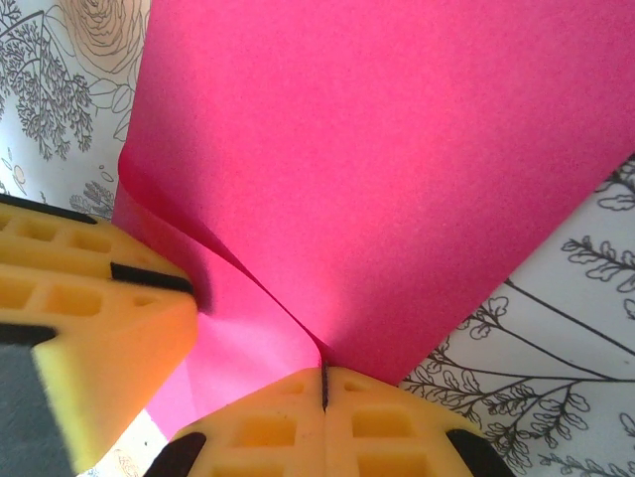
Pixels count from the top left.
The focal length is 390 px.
Operator: Find the distance between the paper near column 397, row 149 and the camera. Answer in a sentence.
Robot: By my estimate, the paper near column 397, row 149 is 7 cm from the camera.
Operator: The spot at column 185, row 231: how much farther than the spot at column 446, row 388? Answer in a sentence.
Robot: Depth-wise, the spot at column 185, row 231 exceeds the spot at column 446, row 388 by 3 cm.
Operator: How far does the spot at column 96, row 96 lie from the point of view of this shot? Answer in a sentence.
Robot: The distance from the camera to the spot at column 96, row 96 comes out to 11 cm.
Operator: How far is the spot at column 446, row 388 away from the spot at column 96, row 96? Answer in a sentence.
Robot: The direct distance between the spot at column 446, row 388 and the spot at column 96, row 96 works out to 12 cm.
Operator: Depth to the spot at column 180, row 50, please. Answer in a sentence.
Robot: Seen from the camera, the spot at column 180, row 50 lies at a depth of 9 cm.
